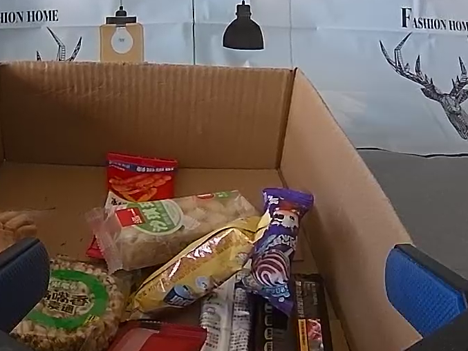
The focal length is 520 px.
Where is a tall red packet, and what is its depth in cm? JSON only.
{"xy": [140, 180], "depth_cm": 44.5}
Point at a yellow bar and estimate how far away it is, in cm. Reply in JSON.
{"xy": [198, 269], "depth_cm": 30.5}
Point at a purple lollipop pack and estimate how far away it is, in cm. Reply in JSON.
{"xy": [278, 256], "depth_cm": 32.3}
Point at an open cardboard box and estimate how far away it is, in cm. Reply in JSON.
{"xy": [353, 165], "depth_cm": 31.6}
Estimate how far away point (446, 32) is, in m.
0.72
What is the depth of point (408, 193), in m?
0.51
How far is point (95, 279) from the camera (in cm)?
31.7
